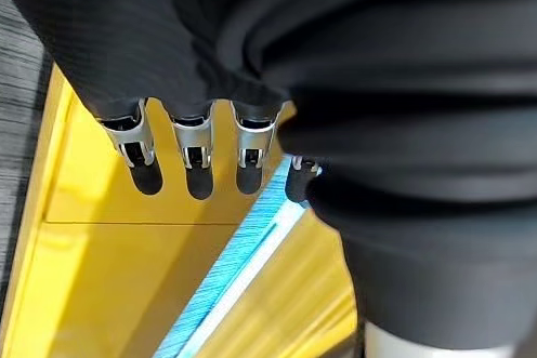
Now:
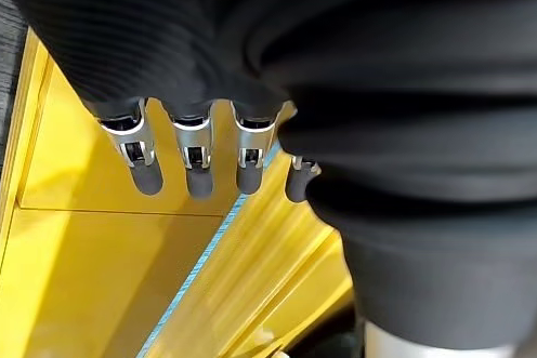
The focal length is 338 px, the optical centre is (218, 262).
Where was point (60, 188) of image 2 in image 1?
[84, 202]
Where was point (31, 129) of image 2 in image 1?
[59, 147]
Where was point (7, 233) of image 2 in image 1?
[33, 243]
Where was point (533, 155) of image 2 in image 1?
on the gripper
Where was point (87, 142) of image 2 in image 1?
[109, 159]
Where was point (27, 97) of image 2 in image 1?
[56, 118]
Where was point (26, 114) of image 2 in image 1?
[54, 133]
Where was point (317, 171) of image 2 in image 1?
on the gripper
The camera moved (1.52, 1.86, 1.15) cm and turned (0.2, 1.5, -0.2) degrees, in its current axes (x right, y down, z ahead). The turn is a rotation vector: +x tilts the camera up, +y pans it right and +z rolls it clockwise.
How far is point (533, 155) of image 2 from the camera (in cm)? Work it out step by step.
Match in image 1: it moves with the camera, so can't triangulate
Depth by eye ~ 4.2 cm
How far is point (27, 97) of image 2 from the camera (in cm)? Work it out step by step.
Match in image 1: (56, 118)
Lens distortion: small
Corrected for the turn = (56, 118) rotated by (-0.2, -1.5, 0.2) degrees = (46, 117)
Shift in y = 117 - 97 = 20 px
Pixels from centre = 117 - 262 = -145 px
Depth = (focal length * move down - pixels from centre * move ahead) / shift = (338 * 1.86 - (-145) * 1.15) / 20 = (628.68 - (-166.75)) / 20 = 795.43 / 20 = 39.8 cm
